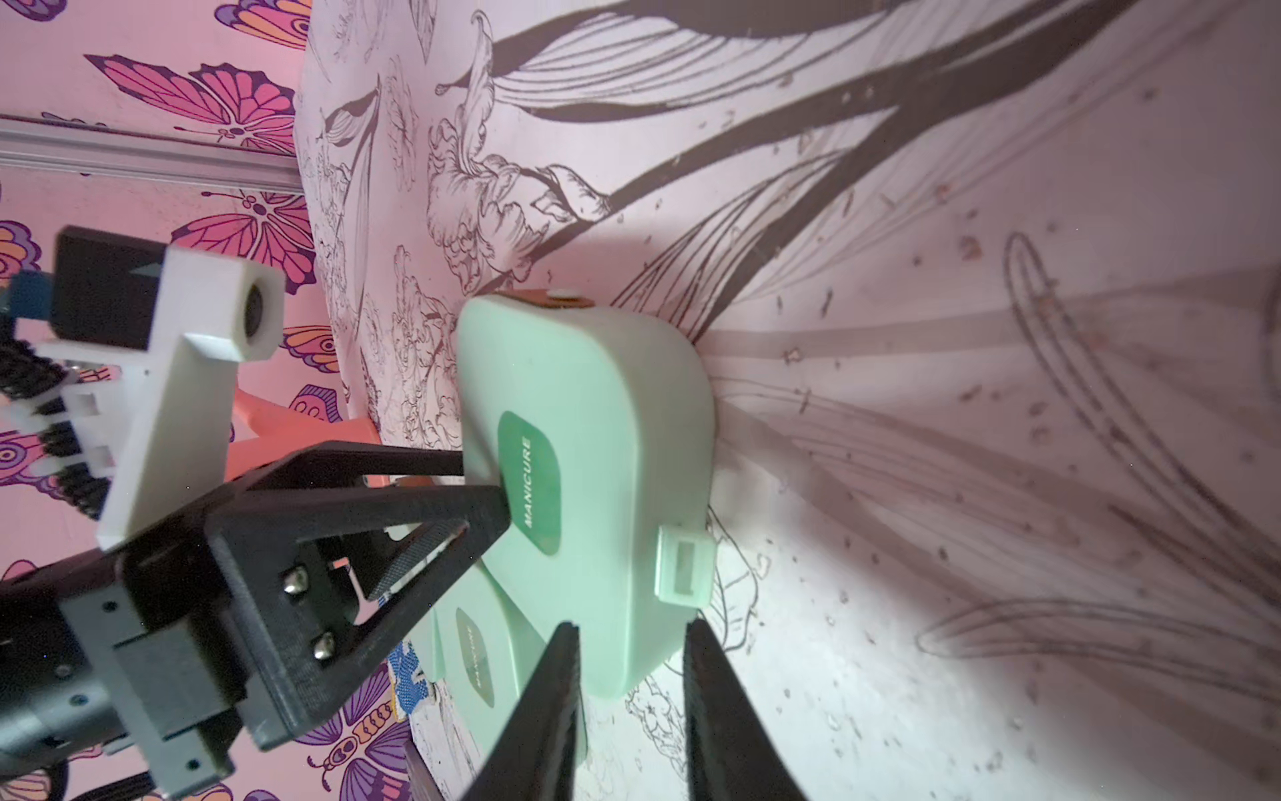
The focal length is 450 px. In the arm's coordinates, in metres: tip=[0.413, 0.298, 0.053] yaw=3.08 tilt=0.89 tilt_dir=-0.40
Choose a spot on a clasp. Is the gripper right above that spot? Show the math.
Clasp: pixel (682, 562)
Spot straight below the gripper: (721, 591)
Offset right in the image ≈ -0.007 m
Offset up in the image ≈ 0.007 m
Image right, in the arm's axes = (cos(yaw), sin(yaw)) = (cos(3.08), sin(3.08)) = (-0.998, 0.062)
Image up, in the arm's axes = (-sin(yaw), cos(yaw)) = (-0.062, -0.998)
Move = offset right × image right + offset up × image up = -0.007 × (-0.998, 0.062) + 0.007 × (-0.062, -0.998) = (0.007, -0.007) m
Goal = tip + move = (0.413, 0.298) + (0.007, -0.007) = (0.420, 0.291) m
Length of the move = √(0.007² + (-0.007)²) = 0.010 m
Lined up (within 0.02 m)? 0.010 < 0.02, so yes
